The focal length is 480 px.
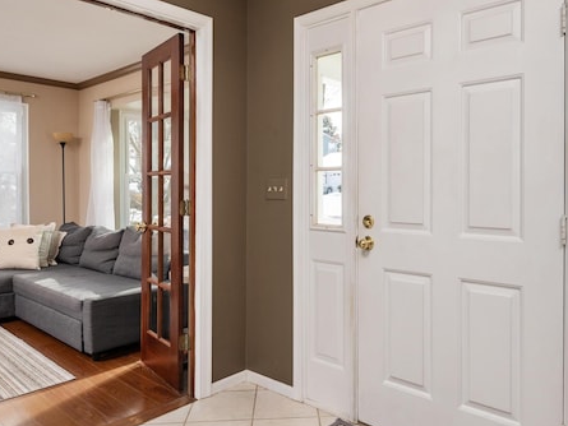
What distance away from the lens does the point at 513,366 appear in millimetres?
1910

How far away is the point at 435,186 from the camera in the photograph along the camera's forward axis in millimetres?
2105

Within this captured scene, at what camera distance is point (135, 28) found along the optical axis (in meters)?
4.09

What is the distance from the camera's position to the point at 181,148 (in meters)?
2.85

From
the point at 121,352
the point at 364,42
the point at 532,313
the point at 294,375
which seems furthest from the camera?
the point at 121,352

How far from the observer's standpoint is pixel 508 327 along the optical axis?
6.29ft

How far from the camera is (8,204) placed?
225 inches

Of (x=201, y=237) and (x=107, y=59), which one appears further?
(x=107, y=59)

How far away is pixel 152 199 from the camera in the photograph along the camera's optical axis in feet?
10.8

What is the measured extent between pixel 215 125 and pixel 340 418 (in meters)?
1.77

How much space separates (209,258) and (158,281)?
1.75 ft

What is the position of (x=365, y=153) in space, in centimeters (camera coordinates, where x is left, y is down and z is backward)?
(-41, -30, -237)

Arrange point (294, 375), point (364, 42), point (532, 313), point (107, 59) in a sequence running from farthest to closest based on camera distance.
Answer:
point (107, 59), point (294, 375), point (364, 42), point (532, 313)

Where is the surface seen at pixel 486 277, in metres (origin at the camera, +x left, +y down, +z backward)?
(-0.85, 0.27, -1.96)

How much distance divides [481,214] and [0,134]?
219 inches

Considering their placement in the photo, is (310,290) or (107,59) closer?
(310,290)

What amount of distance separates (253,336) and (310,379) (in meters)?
0.50

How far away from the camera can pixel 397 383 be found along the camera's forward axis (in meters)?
2.31

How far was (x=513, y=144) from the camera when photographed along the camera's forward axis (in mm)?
1860

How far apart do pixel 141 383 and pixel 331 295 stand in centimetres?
142

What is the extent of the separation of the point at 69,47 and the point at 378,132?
367cm

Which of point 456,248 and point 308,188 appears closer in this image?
point 456,248

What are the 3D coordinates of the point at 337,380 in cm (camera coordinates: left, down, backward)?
(-29, 89, -257)
